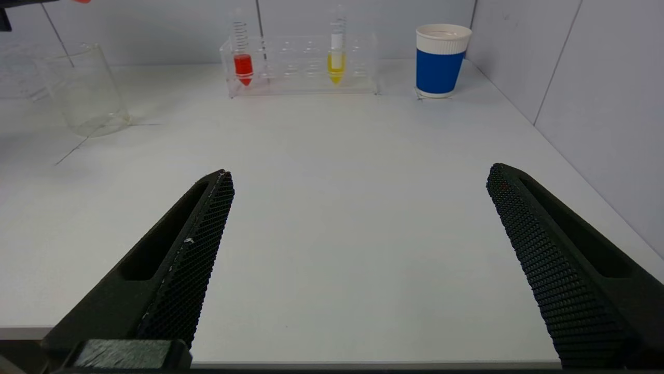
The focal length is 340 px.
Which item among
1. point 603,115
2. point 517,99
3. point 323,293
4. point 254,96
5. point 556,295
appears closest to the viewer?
point 556,295

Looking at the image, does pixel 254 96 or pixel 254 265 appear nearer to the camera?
pixel 254 265

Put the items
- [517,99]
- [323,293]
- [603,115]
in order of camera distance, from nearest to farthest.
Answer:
[323,293] → [603,115] → [517,99]

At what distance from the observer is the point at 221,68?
2.130ft

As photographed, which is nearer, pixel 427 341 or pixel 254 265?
pixel 427 341

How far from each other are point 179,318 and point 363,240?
22.0cm

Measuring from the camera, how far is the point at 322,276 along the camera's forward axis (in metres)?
0.262

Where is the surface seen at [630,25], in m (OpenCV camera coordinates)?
(0.258, -0.144, 0.293)

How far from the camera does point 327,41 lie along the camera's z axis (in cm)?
65.2

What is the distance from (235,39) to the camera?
0.493m

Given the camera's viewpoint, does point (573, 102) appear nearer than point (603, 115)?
No

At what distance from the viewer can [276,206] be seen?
12.94 inches

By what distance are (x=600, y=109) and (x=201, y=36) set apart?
2.120 ft

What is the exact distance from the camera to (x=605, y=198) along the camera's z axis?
1.066 ft

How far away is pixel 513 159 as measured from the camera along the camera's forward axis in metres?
0.382

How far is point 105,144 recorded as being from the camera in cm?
43.2

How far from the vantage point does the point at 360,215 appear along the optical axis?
0.315m

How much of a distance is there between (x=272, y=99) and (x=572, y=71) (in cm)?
39.2

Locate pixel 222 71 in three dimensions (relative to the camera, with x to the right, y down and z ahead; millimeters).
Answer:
(-210, -225, 634)

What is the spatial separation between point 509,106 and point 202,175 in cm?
43.2

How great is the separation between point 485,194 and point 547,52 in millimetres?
217

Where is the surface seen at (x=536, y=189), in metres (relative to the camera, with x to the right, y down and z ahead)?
(0.063, -0.001, 0.105)

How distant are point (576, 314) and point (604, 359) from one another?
10 millimetres
